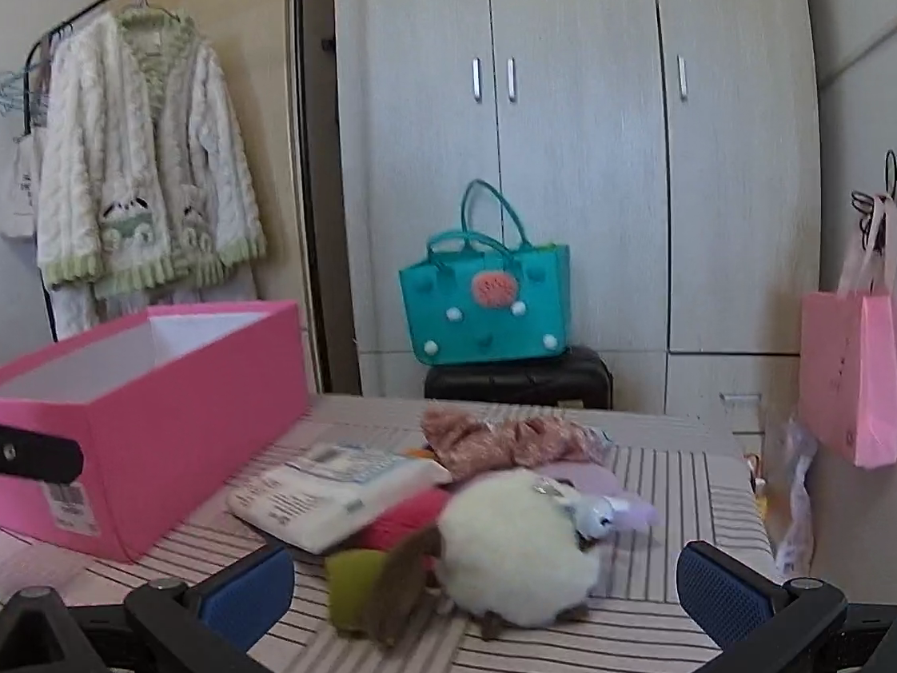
If the pink box @ [173, 396] were shoved to the left across the picture, would it head toward the middle or the edge?
the edge
Is less or more of the pink box @ [173, 396] found on the photo's left half than on its right half?
more
